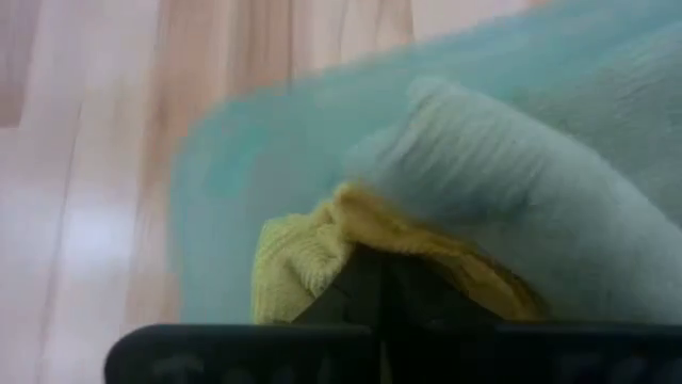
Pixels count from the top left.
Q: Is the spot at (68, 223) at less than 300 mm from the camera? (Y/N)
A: Y
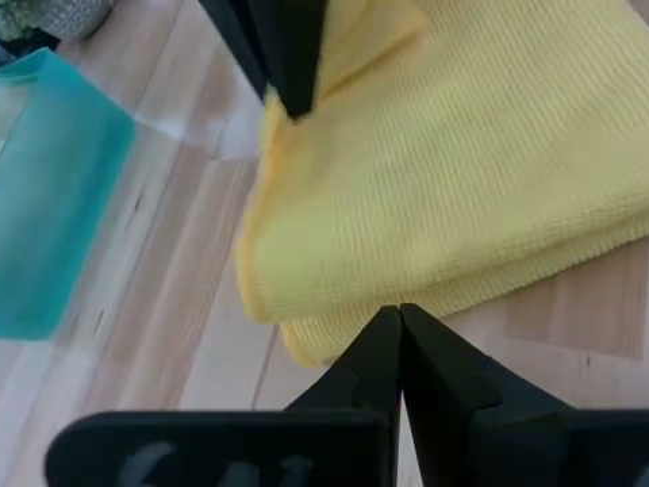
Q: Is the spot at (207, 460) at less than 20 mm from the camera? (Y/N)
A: N
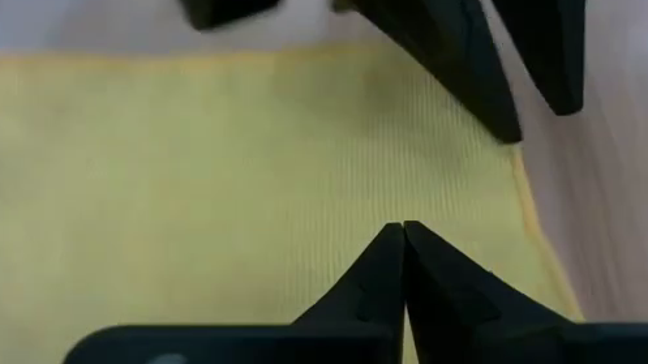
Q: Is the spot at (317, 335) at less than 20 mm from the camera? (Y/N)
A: N
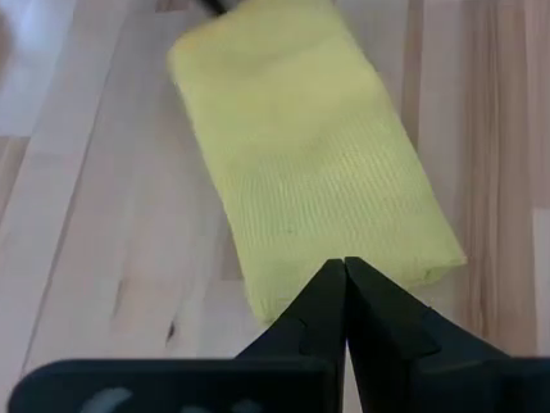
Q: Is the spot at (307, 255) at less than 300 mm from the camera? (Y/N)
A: Y
